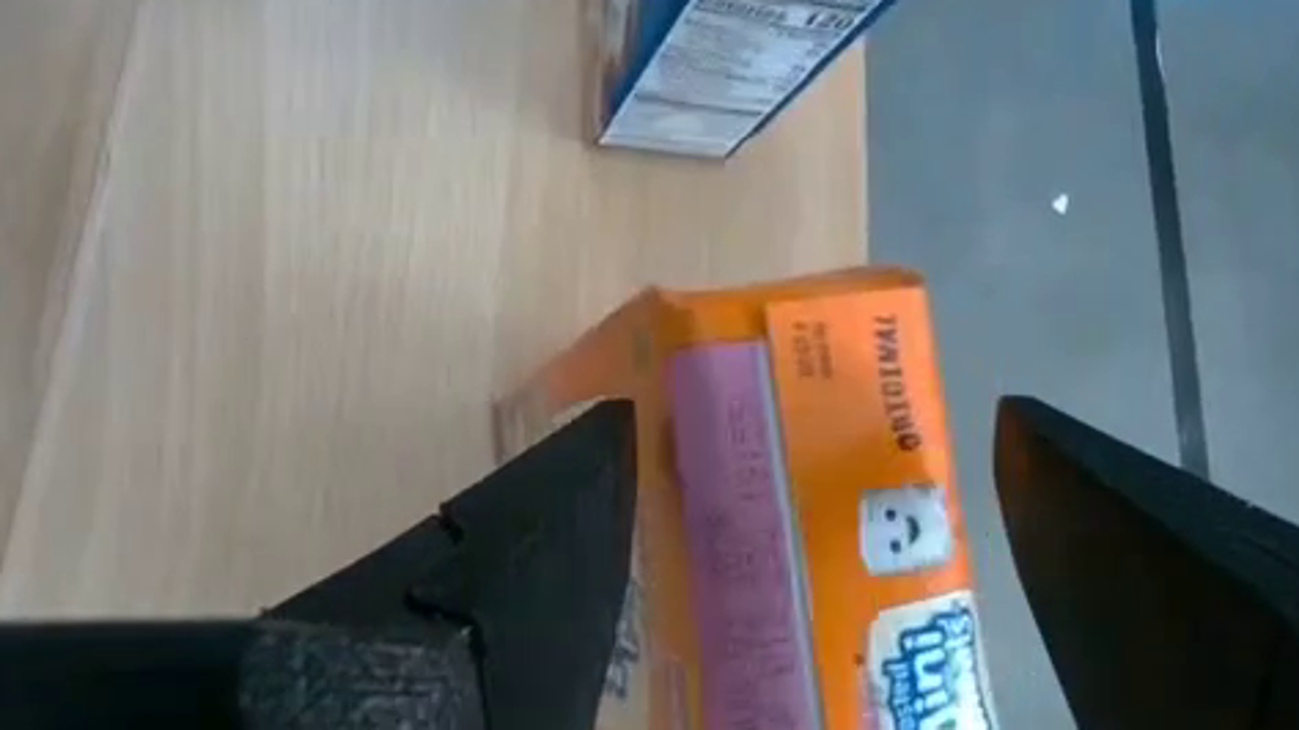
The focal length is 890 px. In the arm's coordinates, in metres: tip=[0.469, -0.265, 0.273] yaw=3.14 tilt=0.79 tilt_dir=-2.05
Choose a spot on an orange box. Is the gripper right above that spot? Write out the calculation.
Orange box: pixel (781, 528)
Where the gripper would land: (828, 434)
Gap right in the picture ≈ -0.006 m
Gap up in the picture ≈ -0.012 m
Picture right, in the arm's axes = (cos(yaw), sin(yaw)) = (cos(3.14), sin(3.14)) = (-1.000, 0.002)
Picture up, in the arm's axes = (-sin(yaw), cos(yaw)) = (-0.002, -1.000)
Move = gap right × picture right + gap up × picture up = -0.006 × (-1.000, 0.002) + (-0.012) × (-0.002, -1.000) = (0.006, 0.012) m
Target = tip + move = (0.469, -0.265) + (0.006, 0.012) = (0.475, -0.253) m
Length of the move = √(0.006² + 0.012²) = 0.013 m
Lined up (within 0.02 m)? 0.013 < 0.02, so yes
